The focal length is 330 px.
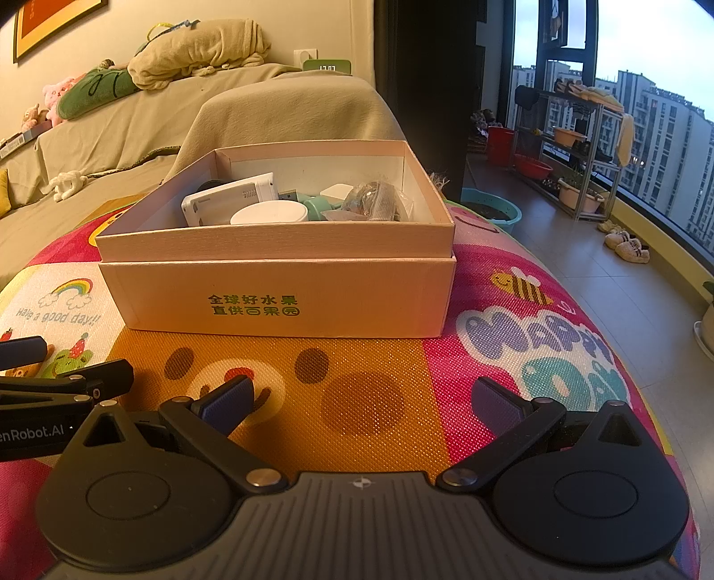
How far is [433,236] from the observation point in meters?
0.144

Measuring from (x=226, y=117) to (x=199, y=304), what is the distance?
13.97 inches

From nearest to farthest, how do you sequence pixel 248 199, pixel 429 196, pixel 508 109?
pixel 429 196 → pixel 248 199 → pixel 508 109

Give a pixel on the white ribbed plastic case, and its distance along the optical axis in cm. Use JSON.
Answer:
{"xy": [230, 201], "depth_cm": 23.4}

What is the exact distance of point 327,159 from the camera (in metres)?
0.301

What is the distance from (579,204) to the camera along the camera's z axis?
1.646m

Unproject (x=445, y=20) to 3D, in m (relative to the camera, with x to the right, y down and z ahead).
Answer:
(0.225, -0.756, 0.637)

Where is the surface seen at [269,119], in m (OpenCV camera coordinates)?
(-0.126, -0.247, 0.394)

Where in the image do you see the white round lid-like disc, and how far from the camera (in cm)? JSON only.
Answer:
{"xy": [268, 213], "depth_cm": 21.7}

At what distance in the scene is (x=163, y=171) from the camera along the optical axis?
739mm

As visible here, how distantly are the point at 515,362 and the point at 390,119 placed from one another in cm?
36.5

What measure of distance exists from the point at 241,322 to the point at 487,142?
9.556 feet

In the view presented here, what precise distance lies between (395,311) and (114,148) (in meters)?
1.249

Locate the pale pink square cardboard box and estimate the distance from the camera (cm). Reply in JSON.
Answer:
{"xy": [277, 290], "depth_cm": 15.8}

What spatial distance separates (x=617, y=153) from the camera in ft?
4.711

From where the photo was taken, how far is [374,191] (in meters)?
0.241

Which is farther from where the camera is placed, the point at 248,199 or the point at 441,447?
the point at 248,199

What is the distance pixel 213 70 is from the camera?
2.604 feet

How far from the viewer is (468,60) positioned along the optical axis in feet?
2.520

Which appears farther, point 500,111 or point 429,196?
point 500,111
